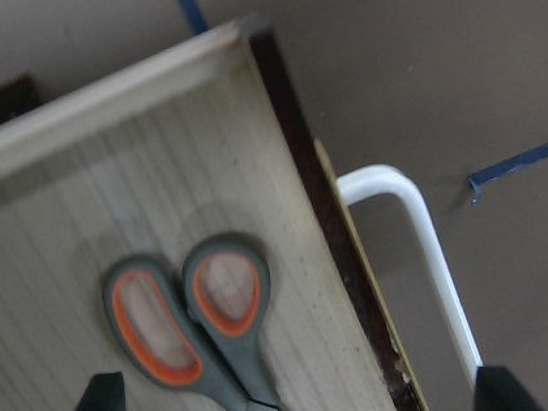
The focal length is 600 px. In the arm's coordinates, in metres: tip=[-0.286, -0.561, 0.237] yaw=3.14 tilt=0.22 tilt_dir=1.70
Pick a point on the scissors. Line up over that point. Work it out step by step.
Scissors: pixel (225, 269)
Going straight down, the gripper lands at: (269, 216)
Gap right in the image ~ -0.020 m
Gap up in the image ~ -0.027 m
Image right, in the arm's axes = (cos(yaw), sin(yaw)) = (cos(3.14), sin(3.14)) = (-1.000, 0.002)
Image up, in the arm's axes = (-sin(yaw), cos(yaw)) = (-0.002, -1.000)
Move = gap right * image right + gap up * image up = -0.020 * (-1.000, 0.002) + (-0.027) * (-0.002, -1.000) = (0.020, 0.027) m
Goal = tip + move = (-0.286, -0.561) + (0.020, 0.027) = (-0.266, -0.534) m
Length of the move = sqrt(0.020**2 + 0.027**2) = 0.034 m
Already lined up (within 0.02 m)? 0.034 >= 0.02, so no
